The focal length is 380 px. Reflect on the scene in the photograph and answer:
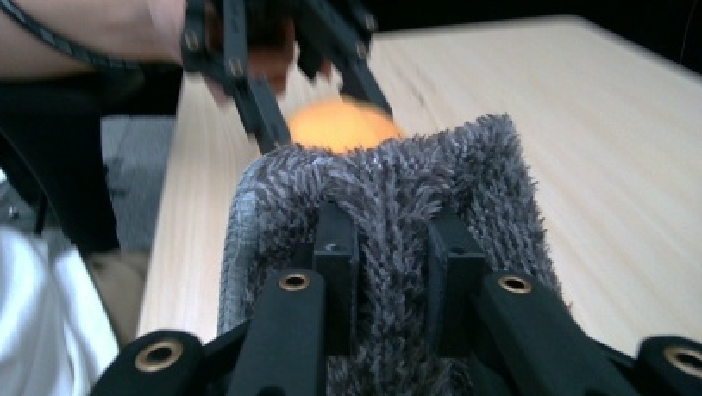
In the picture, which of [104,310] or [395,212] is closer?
[395,212]

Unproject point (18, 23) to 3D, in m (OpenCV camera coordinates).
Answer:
(-0.265, -0.140, 0.292)

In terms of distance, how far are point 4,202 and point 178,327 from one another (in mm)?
1472

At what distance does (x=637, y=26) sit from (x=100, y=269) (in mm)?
1518

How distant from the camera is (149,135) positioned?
60.93 inches

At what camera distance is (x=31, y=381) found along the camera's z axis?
0.802 ft

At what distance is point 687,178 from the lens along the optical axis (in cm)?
32.0

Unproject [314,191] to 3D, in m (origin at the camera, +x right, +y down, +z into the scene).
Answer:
(-0.008, -0.001, 0.084)

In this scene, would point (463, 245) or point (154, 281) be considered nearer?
point (463, 245)

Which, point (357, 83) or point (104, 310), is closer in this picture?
point (357, 83)

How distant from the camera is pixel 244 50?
6.69 inches

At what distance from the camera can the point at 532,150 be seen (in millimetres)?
350

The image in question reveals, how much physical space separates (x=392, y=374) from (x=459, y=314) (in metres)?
0.02

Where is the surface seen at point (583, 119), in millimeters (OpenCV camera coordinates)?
(241, -81, 388)

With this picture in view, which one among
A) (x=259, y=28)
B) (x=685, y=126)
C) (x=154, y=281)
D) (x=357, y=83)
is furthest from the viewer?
(x=685, y=126)

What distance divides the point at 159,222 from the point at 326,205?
0.811 ft

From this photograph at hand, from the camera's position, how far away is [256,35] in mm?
218

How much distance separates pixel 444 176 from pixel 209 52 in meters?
0.15

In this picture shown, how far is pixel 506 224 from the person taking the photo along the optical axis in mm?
91

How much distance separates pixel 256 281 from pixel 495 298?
53 mm

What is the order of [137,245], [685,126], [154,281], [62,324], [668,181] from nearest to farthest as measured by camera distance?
1. [154,281]
2. [62,324]
3. [668,181]
4. [685,126]
5. [137,245]

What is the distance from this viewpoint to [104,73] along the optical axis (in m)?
0.36

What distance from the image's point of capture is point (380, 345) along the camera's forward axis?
0.08m
